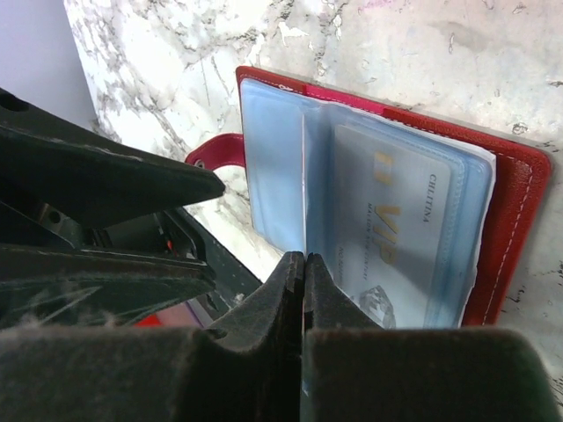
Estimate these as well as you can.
> Work out how much farther the spot at <59, 158> lies from the camera than the spot at <494, 74> does. Answer in a sentence.
Behind the spot at <494, 74>, at a greater camera distance, sits the spot at <59, 158>, by 0.050 m.
> Work out how much farther the spot at <304, 251> lies from the camera than the spot at <122, 192> does. Answer in a sentence.
Behind the spot at <122, 192>, at a greater camera distance, sits the spot at <304, 251>, by 0.031 m.
> Work out how much farther the spot at <76, 51> lies from the camera than the spot at <525, 49> does. Answer in a sentence.
Behind the spot at <525, 49>, at a greater camera distance, sits the spot at <76, 51>, by 0.490 m.
> Need depth of the spot at <490, 300> from the camera. Answer in a sentence.
The spot at <490, 300> lies at roughly 0.120 m from the camera.
